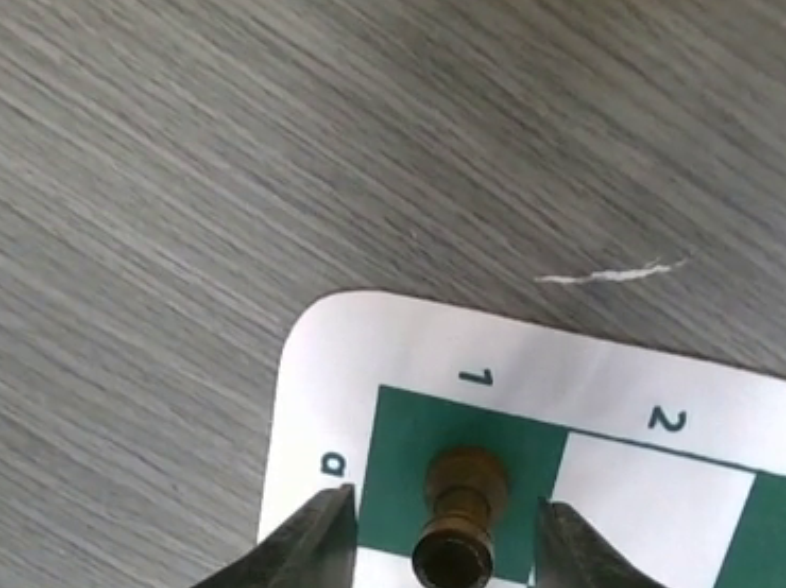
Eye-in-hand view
Projected onto the approach axis, the distance from the fingertips to the green-and-white checkered board seen at x=742, y=499 comes to 0.4 in.
Relative to the gripper, the green-and-white checkered board seen at x=742, y=499 is on the right.
